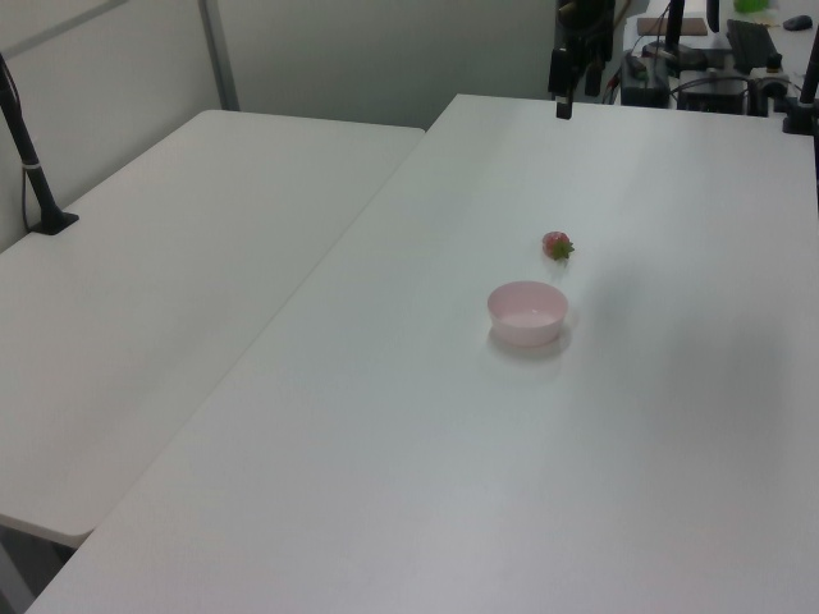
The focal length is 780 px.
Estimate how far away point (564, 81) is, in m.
1.048
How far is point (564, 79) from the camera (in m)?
1.048
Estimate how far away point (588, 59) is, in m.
1.068
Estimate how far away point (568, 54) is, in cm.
103.3
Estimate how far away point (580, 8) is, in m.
1.020
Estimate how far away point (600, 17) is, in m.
1.025
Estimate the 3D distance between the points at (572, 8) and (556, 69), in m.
0.079
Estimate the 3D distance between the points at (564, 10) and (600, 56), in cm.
10.1
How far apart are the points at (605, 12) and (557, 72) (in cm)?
9.6
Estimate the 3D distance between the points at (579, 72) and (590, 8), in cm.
8.5
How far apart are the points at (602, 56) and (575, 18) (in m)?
0.098
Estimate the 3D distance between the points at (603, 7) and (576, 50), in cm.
6.3
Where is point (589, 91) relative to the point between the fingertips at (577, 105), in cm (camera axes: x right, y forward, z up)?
2.3, 2.5, 2.8
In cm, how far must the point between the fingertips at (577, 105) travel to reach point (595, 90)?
4.5
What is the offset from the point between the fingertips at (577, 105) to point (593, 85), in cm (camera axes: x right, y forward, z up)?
2.6, 1.6, 3.4
